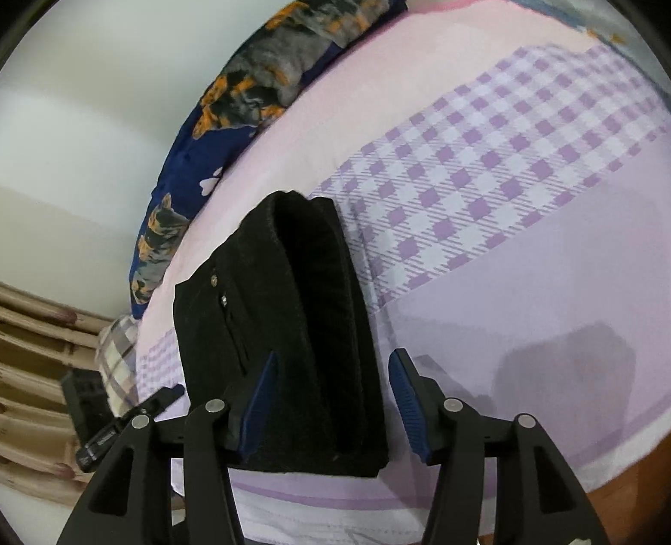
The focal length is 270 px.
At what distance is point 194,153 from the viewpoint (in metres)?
0.387

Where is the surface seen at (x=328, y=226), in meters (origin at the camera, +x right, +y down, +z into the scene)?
(-0.005, -0.029, 0.166)

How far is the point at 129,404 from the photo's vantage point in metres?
0.598

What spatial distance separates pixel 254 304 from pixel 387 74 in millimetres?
277

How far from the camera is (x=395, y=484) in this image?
0.364 ft

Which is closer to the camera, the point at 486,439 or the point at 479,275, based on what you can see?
the point at 486,439

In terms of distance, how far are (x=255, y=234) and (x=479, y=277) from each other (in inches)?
5.13

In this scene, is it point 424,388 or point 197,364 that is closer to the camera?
point 424,388

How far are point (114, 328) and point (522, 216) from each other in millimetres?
1190

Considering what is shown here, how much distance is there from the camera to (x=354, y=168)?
215 millimetres

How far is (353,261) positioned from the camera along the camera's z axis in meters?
0.185

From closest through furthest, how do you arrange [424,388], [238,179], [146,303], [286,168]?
[424,388] → [286,168] → [238,179] → [146,303]

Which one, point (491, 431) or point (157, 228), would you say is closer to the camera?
point (491, 431)

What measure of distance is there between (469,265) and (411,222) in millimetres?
49

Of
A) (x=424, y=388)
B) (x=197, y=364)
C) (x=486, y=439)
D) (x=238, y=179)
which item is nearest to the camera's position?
(x=486, y=439)

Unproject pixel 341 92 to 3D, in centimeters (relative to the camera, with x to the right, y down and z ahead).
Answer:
(0.9, -22.7, 27.8)

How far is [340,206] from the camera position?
0.212 metres

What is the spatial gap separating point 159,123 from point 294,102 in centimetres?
33.0

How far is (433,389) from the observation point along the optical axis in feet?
0.273

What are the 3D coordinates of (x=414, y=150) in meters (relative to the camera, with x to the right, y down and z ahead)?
(0.059, -0.093, 0.179)

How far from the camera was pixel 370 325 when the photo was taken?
6.33 inches

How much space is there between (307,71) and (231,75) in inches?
4.73

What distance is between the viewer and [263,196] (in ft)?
1.024
